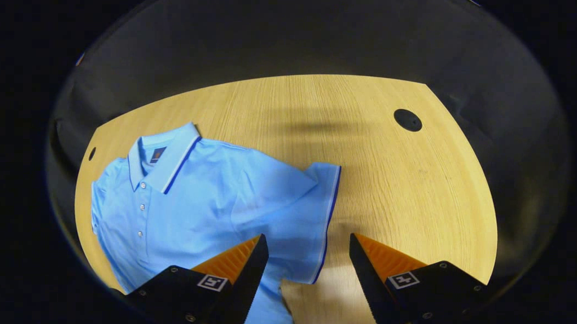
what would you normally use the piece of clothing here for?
it's worn on the upper body, usually as a casual or smart-casual top.
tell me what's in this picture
a light blue polo shirt is lying on a pale wooden table, with two black and orange gripper fingers reaching in from the bottom.
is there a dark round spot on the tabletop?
yes, there is
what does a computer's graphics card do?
it handles drawing images and video so they can be shown on a screen.
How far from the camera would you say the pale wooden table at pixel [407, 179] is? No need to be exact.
178 mm.
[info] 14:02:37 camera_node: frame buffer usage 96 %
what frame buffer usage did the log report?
96 %
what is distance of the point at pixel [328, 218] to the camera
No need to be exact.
167 mm.
